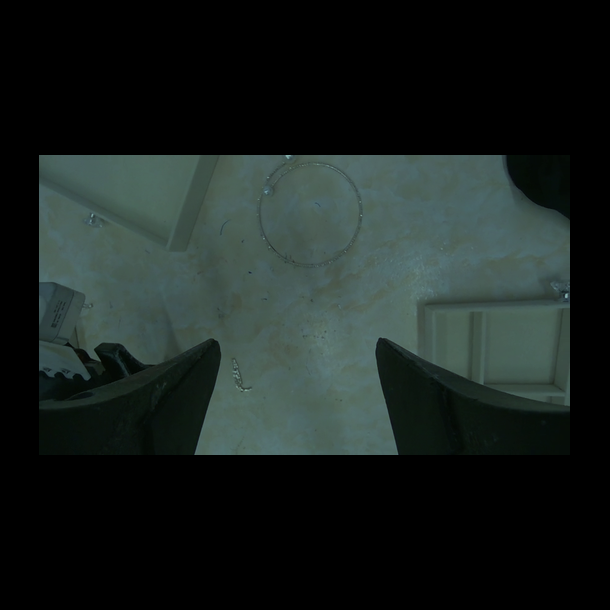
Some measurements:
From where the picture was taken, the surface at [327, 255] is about 0.285 m away.
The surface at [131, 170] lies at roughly 0.310 m from the camera.
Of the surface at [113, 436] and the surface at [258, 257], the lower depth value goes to the surface at [113, 436].
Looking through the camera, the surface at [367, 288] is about 0.283 m away.
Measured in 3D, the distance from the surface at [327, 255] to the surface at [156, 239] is 0.192 m.
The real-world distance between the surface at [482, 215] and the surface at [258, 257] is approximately 0.225 m.
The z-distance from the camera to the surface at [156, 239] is 0.301 m.
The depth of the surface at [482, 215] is 0.252 m.
